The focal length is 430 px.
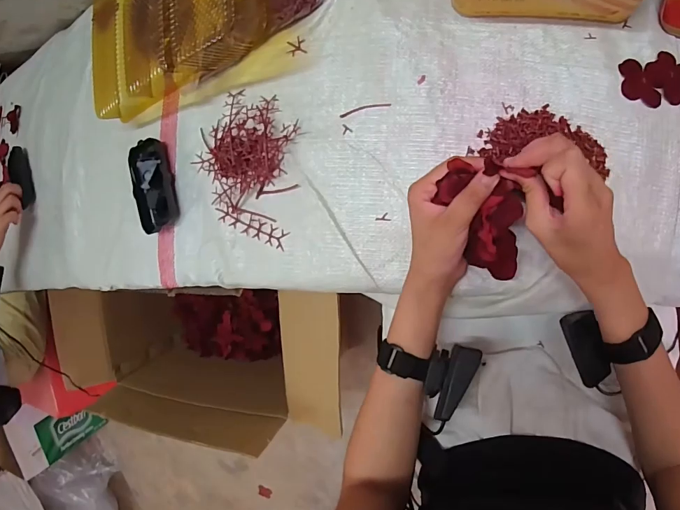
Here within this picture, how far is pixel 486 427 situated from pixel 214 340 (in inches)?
30.70

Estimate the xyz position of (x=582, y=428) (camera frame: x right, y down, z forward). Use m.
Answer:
(0.240, 0.174, 0.358)

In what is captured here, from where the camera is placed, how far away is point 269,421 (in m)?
0.76

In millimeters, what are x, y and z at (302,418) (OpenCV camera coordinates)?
(-74, 278, 711)

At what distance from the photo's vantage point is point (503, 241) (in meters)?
0.33

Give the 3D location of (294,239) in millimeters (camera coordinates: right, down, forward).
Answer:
(-47, -16, 448)

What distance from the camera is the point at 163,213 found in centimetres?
48.3

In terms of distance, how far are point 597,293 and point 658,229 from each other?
0.377 feet

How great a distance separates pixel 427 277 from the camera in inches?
14.22

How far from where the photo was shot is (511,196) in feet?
1.03

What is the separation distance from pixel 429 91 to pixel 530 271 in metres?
0.20

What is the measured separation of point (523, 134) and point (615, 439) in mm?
324

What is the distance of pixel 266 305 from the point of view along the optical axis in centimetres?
100.7

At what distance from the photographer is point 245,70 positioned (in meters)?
0.45

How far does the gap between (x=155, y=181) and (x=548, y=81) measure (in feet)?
1.42

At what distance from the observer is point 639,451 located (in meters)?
0.30

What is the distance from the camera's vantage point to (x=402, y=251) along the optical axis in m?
0.41

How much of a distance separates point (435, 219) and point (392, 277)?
9.2cm
